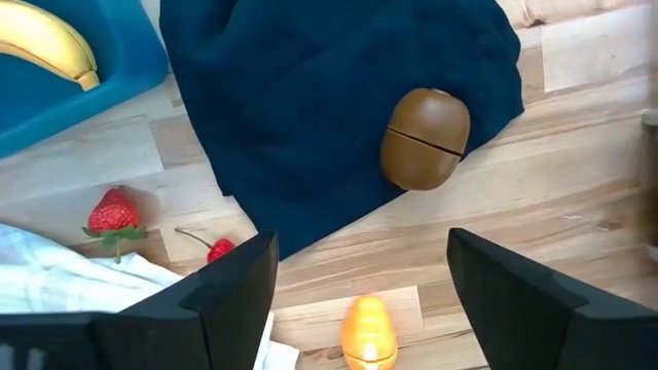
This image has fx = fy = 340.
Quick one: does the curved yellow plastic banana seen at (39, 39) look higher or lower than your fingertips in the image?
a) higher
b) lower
a
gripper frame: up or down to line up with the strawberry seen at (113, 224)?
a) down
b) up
a
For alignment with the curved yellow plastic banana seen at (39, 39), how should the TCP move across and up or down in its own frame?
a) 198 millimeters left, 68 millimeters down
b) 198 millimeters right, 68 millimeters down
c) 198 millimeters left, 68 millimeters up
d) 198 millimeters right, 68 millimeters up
c
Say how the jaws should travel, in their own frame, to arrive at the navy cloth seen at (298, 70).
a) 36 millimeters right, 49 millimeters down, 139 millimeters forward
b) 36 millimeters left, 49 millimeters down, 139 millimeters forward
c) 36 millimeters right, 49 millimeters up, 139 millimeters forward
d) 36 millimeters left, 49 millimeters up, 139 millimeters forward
d
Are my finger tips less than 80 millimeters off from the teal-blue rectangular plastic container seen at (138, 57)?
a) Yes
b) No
b
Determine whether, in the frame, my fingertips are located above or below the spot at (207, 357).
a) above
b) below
a
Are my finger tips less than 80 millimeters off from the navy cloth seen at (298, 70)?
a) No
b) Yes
a
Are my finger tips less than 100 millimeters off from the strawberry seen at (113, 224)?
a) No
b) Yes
a
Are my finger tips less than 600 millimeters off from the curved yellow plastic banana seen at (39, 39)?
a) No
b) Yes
b
